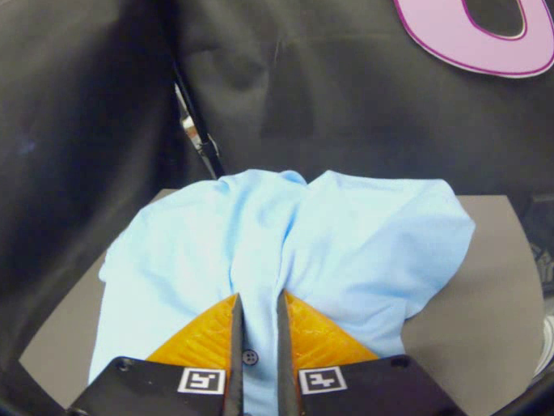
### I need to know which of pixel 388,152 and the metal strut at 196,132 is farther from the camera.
Of pixel 388,152 and the metal strut at 196,132, the one with the larger depth is the metal strut at 196,132.

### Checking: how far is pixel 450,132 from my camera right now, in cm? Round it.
The estimated depth of pixel 450,132 from the camera is 33 cm.

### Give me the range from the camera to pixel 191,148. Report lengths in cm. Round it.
Looking through the camera, pixel 191,148 is about 47 cm away.

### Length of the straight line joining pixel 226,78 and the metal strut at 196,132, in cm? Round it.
Measured in 3D, the distance from pixel 226,78 to the metal strut at 196,132 is 13 cm.

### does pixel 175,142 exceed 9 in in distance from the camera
Yes.

